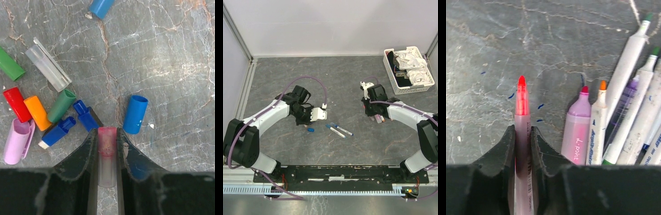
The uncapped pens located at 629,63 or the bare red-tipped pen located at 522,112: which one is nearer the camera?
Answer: bare red-tipped pen
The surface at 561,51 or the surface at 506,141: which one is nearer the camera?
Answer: surface at 506,141
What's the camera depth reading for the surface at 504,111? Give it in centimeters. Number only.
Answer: 17.2
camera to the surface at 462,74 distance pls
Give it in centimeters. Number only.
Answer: 15.9
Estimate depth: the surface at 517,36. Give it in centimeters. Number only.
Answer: 15.7
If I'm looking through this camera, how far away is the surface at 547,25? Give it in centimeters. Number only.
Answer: 15.8
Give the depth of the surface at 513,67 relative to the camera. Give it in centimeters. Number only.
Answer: 16.3
